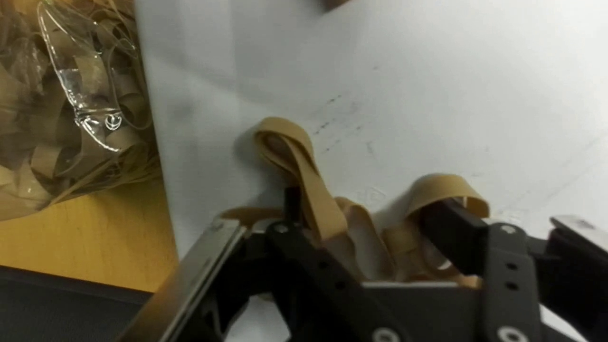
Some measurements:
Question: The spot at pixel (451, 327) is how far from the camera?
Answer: Around 7.6 centimeters.

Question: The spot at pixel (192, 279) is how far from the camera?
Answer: Around 9.3 centimeters.

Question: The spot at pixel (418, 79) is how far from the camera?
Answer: Around 14.7 centimeters.

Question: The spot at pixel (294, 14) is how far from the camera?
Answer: Around 14.4 centimeters.

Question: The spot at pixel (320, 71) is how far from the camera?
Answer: Around 15.0 centimeters.

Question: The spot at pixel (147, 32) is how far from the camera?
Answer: Around 15.0 centimeters.

